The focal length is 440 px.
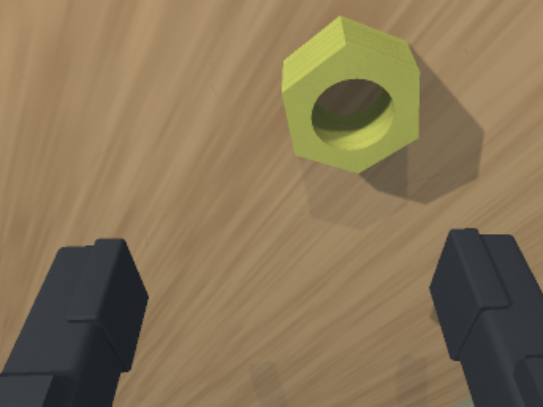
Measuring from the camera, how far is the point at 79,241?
20.4cm

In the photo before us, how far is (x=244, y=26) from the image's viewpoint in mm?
131

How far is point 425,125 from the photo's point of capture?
15.2cm

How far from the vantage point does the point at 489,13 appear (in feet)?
0.408

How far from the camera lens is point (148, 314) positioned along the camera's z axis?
245 millimetres

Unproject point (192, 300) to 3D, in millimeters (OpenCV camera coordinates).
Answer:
(-41, 51, 234)

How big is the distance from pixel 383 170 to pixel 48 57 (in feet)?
0.398

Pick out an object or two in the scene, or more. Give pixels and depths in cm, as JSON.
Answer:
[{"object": "nut", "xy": [360, 129], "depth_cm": 14.3}]

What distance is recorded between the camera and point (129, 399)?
1.072ft

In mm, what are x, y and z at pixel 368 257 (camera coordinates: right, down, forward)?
(46, 25, 204)

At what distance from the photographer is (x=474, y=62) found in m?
0.135

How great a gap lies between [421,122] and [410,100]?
3.2cm

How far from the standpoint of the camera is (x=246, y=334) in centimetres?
25.7

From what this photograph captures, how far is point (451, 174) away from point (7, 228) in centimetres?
19.1
